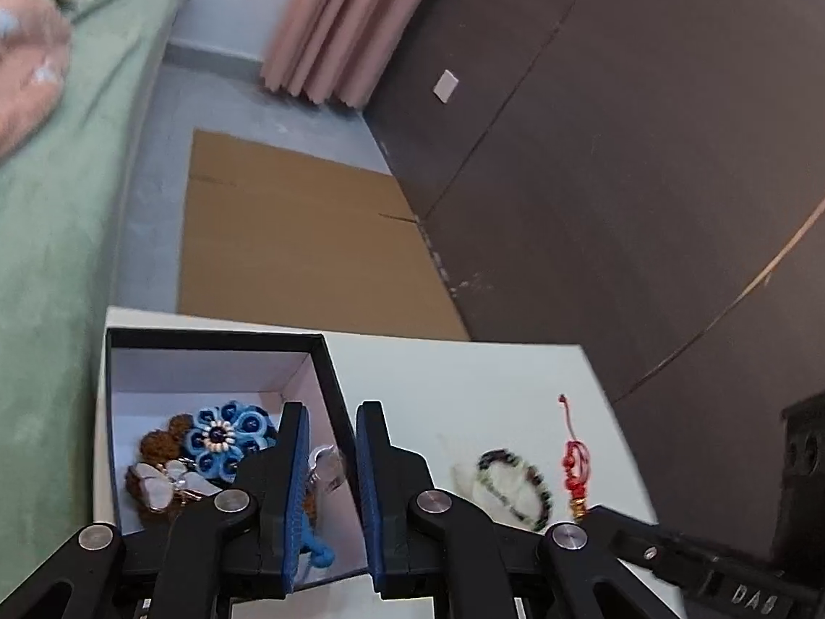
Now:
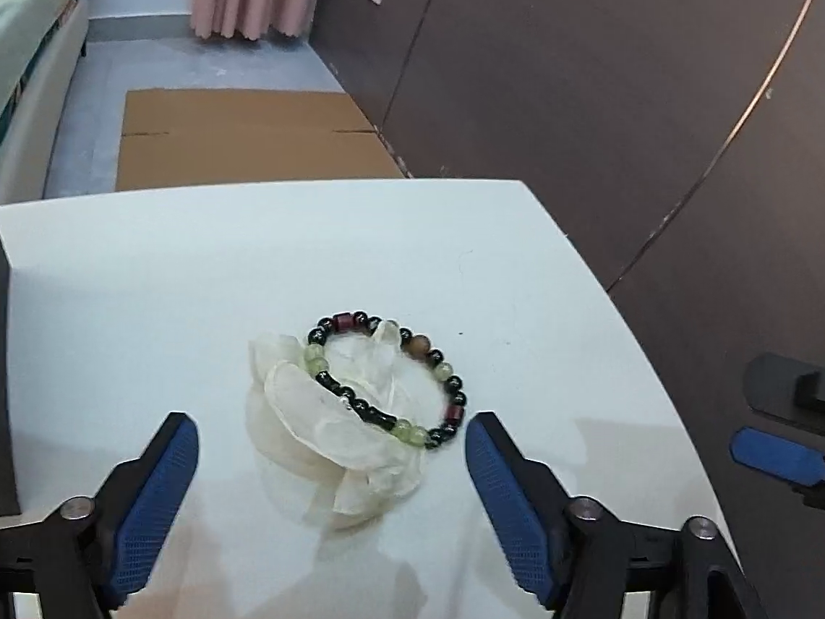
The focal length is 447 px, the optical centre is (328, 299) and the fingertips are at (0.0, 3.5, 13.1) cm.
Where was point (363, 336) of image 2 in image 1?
[507, 466]
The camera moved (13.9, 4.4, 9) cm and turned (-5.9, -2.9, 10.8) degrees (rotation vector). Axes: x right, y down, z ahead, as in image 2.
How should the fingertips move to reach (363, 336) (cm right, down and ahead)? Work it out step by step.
In image 1: (507, 466)
Lens distortion: too large to triangulate
Depth ≈ 19.0 cm
Right of the camera = (x - centre x) · depth / focal length = (363 - 328) · 19.0 / 447 = 1.5 cm
Down from the camera = (y - centre y) · depth / focal length = (336 - 299) · 19.0 / 447 = 1.6 cm
From the fingertips = (right, down, depth) - fingertips = (1.5, 1.6, 19.0) - (0.0, 3.5, 13.1) = (1.5, -1.9, 5.9) cm
Between the fingers? no
